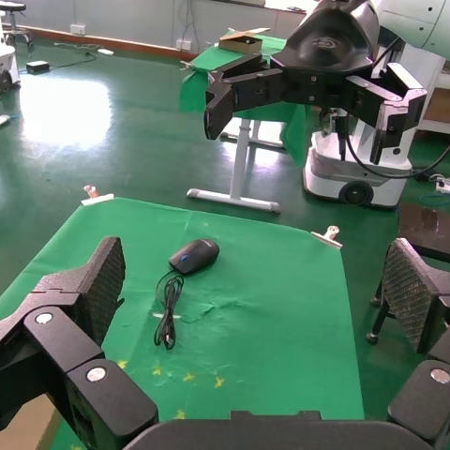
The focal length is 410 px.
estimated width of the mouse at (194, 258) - 0.06 m
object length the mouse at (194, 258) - 0.10 m
